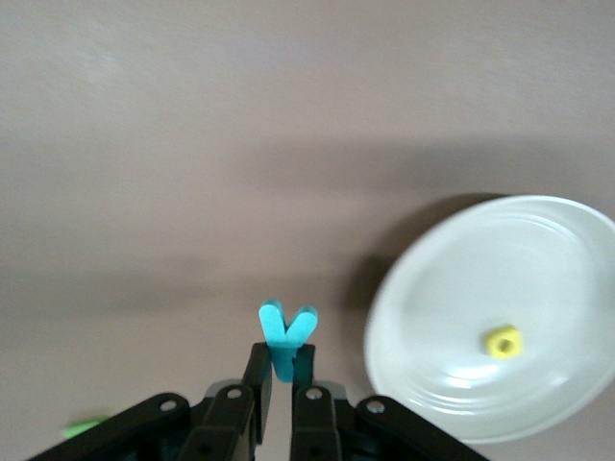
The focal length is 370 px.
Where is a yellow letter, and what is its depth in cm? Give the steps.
Location: (503, 341)
Edges: (483, 341), (522, 341)
Size in the image = 522 - 483 = 39 px
Physical size: about 2.8 cm
Depth = focal length * physical size / size in the image = 370 * 2.8 / 39 = 26.6 cm
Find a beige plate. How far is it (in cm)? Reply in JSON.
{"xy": [452, 287], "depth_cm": 26.4}
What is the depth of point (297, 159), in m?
0.235
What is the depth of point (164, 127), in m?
0.224
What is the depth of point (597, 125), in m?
0.242
